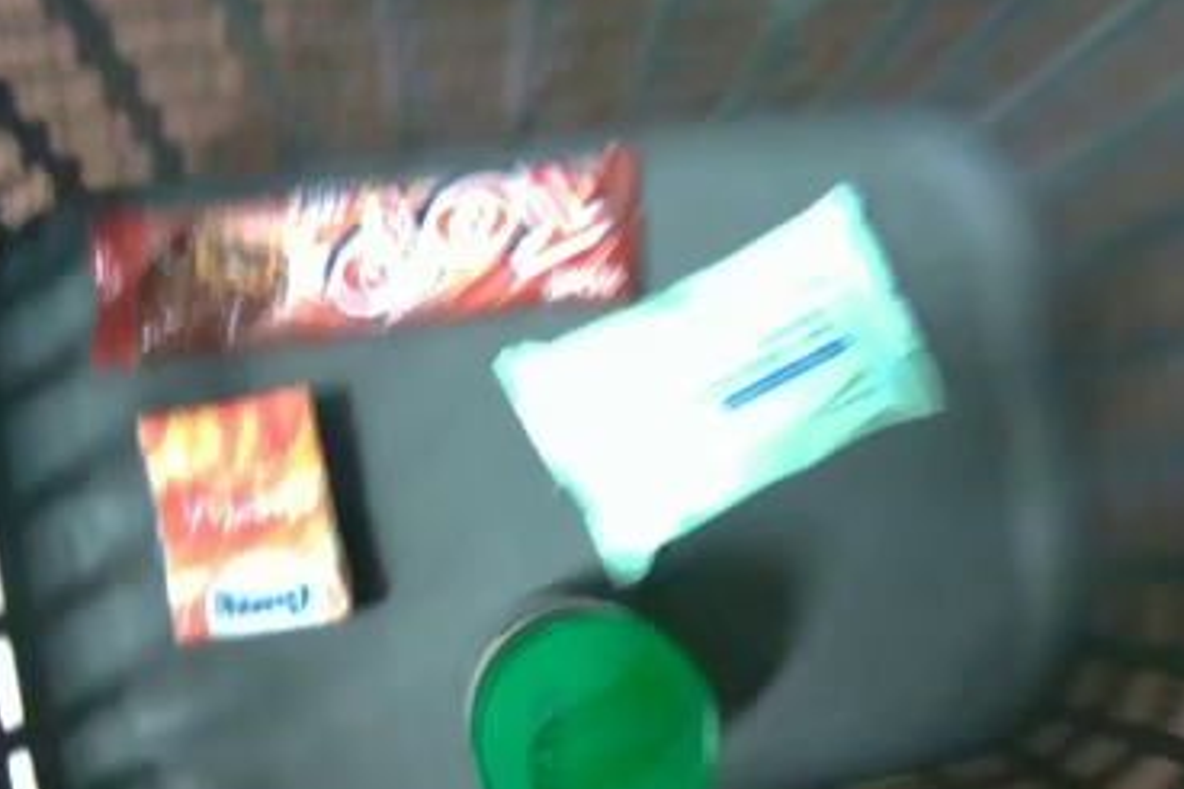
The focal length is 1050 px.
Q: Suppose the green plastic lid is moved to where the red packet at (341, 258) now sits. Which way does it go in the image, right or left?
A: Left.
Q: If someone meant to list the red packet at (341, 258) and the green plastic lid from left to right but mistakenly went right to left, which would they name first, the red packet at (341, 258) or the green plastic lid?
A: The green plastic lid.
